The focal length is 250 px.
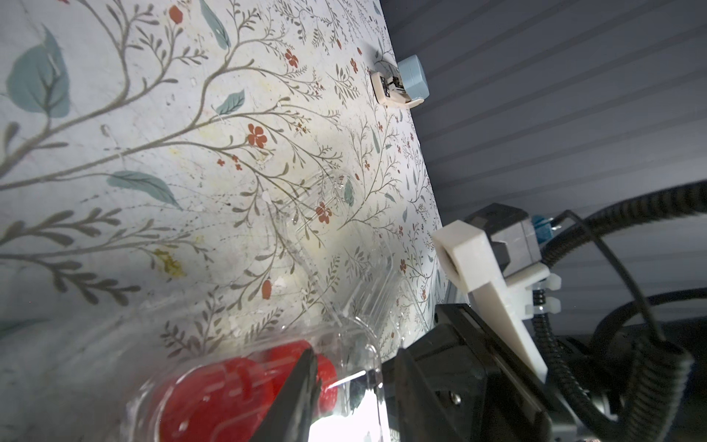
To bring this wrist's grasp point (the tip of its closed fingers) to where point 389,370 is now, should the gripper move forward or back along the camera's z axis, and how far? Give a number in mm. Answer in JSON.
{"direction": "forward", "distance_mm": 54}

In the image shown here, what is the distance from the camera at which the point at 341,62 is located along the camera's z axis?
0.286 meters

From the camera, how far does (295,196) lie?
18.6cm

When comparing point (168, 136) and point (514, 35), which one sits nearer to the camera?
point (168, 136)

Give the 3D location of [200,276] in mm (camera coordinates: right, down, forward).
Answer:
(-75, 26, 121)

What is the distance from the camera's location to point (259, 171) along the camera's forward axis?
162mm

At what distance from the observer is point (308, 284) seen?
181 millimetres

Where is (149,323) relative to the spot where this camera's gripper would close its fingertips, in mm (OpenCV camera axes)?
(-84, -11, 7)

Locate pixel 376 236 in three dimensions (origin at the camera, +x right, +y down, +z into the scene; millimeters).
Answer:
(27, 16, 284)

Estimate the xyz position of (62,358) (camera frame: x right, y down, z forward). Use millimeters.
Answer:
(-96, 43, 82)

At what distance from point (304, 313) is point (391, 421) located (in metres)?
0.085

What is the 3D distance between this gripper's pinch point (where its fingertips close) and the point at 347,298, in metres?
0.123

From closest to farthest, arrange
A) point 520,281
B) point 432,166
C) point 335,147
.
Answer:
point 520,281, point 335,147, point 432,166

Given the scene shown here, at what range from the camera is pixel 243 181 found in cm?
15.1

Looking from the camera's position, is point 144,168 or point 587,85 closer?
point 144,168

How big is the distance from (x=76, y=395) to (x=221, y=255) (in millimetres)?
66

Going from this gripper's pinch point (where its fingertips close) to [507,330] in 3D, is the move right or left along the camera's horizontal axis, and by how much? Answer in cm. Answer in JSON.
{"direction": "right", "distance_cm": 8.4}

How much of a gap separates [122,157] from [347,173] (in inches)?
6.96

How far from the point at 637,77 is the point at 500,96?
190 millimetres

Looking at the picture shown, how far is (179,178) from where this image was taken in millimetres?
121

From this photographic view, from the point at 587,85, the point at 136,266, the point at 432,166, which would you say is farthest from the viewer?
the point at 432,166

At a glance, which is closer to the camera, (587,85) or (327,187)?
(327,187)

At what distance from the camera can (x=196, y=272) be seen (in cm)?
12.0

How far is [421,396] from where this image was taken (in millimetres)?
70

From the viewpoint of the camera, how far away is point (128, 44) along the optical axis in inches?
4.45

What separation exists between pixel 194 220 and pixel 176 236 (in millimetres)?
11

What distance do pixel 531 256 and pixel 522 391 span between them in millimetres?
65
